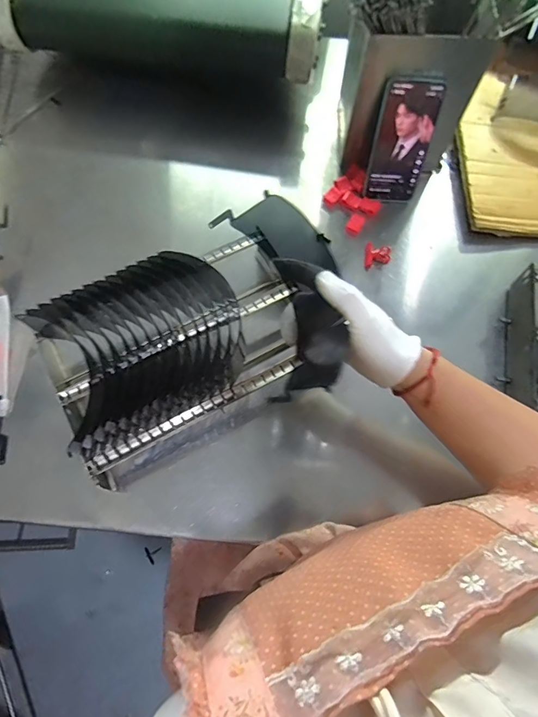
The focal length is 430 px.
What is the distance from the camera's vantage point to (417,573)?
0.25 meters

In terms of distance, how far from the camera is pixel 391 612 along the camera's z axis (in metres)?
0.22

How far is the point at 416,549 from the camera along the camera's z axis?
0.881 feet

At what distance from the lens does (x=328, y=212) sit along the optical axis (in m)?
0.64

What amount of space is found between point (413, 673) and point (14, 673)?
131.8 centimetres

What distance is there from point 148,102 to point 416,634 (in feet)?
2.51

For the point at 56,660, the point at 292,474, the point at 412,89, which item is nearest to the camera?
the point at 412,89

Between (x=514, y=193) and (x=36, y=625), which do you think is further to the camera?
(x=36, y=625)

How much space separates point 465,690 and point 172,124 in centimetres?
77.2

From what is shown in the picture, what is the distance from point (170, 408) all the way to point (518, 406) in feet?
1.12

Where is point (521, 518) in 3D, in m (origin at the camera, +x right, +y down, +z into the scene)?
(0.158, 0.100, 0.267)

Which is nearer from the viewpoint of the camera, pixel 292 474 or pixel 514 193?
pixel 514 193

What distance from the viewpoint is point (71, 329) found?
1.722 ft

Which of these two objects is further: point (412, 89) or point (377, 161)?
point (377, 161)

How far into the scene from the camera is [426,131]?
56.7 cm

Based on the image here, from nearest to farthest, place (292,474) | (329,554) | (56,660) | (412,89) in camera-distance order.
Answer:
(329,554)
(412,89)
(292,474)
(56,660)

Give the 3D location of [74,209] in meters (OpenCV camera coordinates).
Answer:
(-0.277, -0.213, 0.607)

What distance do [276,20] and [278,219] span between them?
28.3cm

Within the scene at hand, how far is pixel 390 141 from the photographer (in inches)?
22.79

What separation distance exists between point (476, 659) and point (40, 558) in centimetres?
129.5

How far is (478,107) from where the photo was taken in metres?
0.69

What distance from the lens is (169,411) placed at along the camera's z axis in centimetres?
46.0

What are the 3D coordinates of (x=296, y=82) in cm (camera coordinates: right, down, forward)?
(4.2, -42.1, 65.0)
